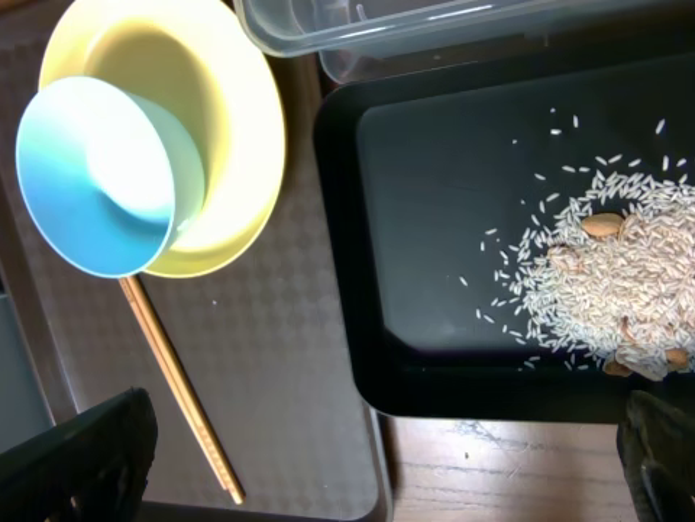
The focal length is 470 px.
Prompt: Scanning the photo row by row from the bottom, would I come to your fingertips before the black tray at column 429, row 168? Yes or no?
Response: yes

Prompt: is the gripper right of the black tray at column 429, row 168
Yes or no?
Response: no

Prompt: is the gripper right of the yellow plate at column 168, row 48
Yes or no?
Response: yes

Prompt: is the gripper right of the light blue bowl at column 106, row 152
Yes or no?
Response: yes

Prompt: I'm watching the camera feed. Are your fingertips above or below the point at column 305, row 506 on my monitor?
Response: above

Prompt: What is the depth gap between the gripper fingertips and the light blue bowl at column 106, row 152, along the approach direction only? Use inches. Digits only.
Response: 10.1

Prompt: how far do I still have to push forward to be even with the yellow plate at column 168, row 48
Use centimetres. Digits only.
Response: 25.0

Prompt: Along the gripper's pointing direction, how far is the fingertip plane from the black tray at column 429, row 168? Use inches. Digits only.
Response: 7.7

